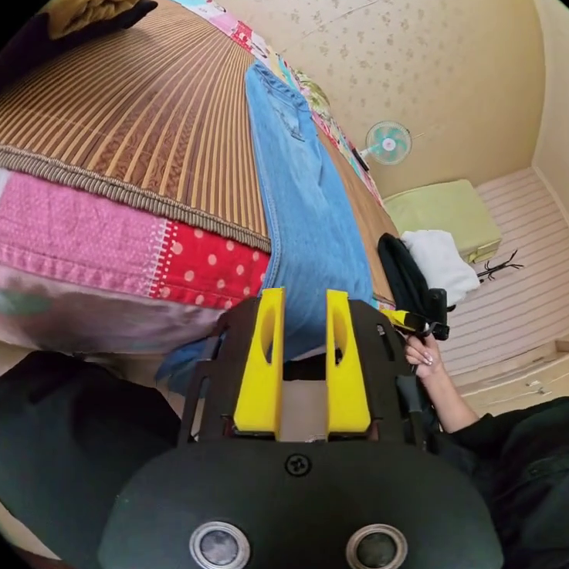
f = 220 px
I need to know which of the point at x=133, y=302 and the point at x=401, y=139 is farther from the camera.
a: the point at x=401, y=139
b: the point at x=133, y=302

a

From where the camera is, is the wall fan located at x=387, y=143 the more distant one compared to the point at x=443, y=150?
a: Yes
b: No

b

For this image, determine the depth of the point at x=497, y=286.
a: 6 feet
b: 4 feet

a

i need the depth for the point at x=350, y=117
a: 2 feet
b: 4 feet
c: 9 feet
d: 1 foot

b

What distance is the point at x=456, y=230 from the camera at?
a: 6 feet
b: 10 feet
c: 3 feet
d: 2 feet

a

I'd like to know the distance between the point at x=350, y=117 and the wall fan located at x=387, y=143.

1 foot

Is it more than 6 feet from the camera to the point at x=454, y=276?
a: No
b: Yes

a

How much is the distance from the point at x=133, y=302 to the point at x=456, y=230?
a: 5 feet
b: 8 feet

b

